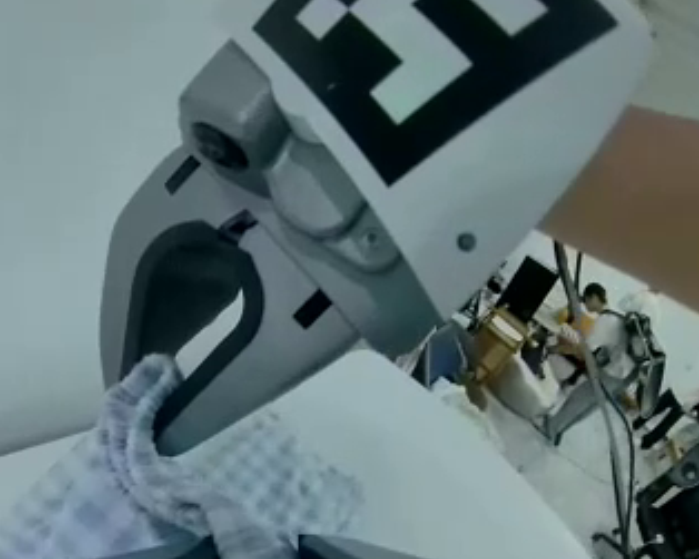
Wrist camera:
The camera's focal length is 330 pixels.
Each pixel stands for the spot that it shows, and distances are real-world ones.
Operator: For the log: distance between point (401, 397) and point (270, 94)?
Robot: I get 49.1 centimeters.
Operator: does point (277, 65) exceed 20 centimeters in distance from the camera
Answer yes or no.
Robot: No
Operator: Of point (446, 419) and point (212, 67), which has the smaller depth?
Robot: Point (212, 67) is nearer.
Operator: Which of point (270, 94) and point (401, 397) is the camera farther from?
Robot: Point (401, 397) lies farther out.
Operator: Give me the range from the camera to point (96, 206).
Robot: It's about 28.1 centimeters away.
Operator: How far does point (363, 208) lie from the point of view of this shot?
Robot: Somewhere near 10.8 centimeters.
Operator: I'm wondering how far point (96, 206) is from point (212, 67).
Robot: 27.7 centimeters
